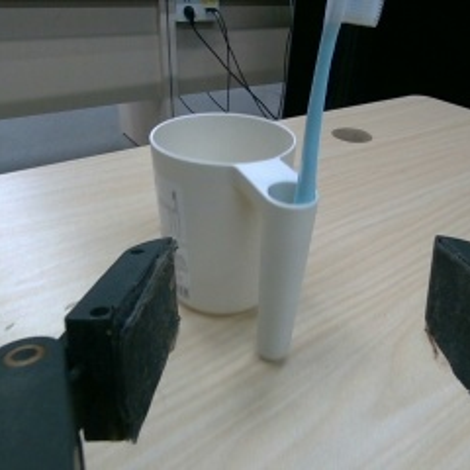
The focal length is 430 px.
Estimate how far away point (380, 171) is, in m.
0.431
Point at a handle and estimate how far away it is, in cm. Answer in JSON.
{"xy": [265, 177], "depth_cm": 18.1}
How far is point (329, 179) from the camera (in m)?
0.406
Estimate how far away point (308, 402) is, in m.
0.202
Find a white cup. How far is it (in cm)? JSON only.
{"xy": [239, 228], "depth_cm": 20.8}
